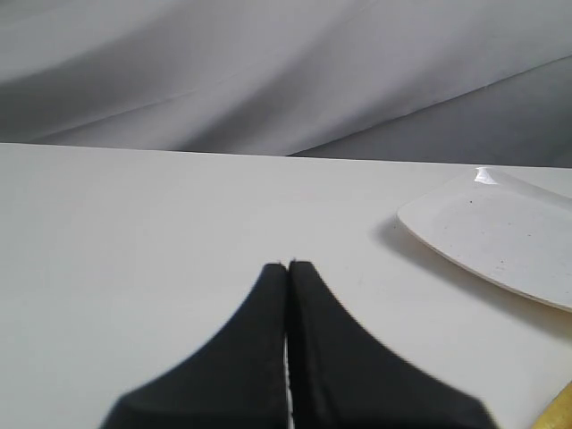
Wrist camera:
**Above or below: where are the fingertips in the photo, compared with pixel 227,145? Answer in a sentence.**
The fingertips appear below pixel 227,145 in the photo.

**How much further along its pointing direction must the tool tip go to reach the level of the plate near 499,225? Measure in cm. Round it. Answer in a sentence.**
The fingertips would draw level with the plate near 499,225 after a forward move of 35 cm.

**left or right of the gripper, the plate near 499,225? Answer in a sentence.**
Relative to the gripper, the plate near 499,225 is on the right.

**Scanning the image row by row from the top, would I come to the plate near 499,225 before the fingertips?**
Yes.

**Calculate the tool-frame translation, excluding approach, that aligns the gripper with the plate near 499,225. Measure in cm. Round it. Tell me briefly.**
Move the gripper 23 cm right and 13 cm down.

